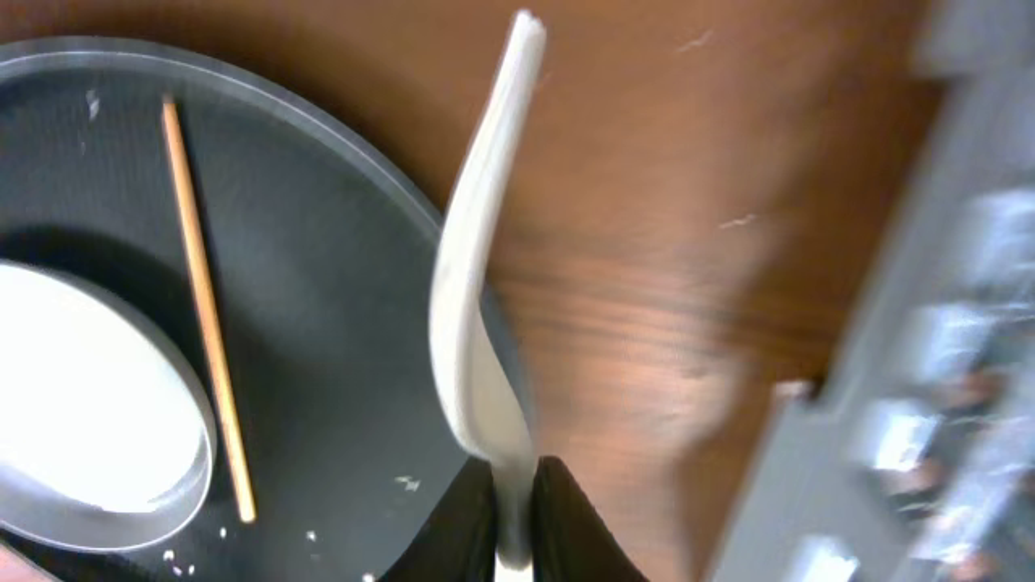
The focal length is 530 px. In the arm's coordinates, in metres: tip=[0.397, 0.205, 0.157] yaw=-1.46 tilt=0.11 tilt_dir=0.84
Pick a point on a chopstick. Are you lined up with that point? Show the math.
Chopstick: at (170, 120)
Where the gripper would land: (539, 245)
Gap right in the image ≈ -0.169 m
Gap up in the image ≈ 0.056 m
Image right, in the arm's axes = (cos(yaw), sin(yaw)) = (cos(-1.46), sin(-1.46)) = (0.111, -0.994)
Image up, in the arm's axes = (-sin(yaw), cos(yaw)) = (0.994, 0.111)
Move = gap right × image right + gap up × image up = -0.169 × (0.111, -0.994) + 0.056 × (0.994, 0.111) = (0.037, 0.174) m
New position = tip + move = (0.397, 0.205) + (0.037, 0.174) = (0.434, 0.379) m
Distance to move = √(0.037² + 0.174²) = 0.178 m
Lined up (within 0.02 m)? 0.178 ≥ 0.02, so no
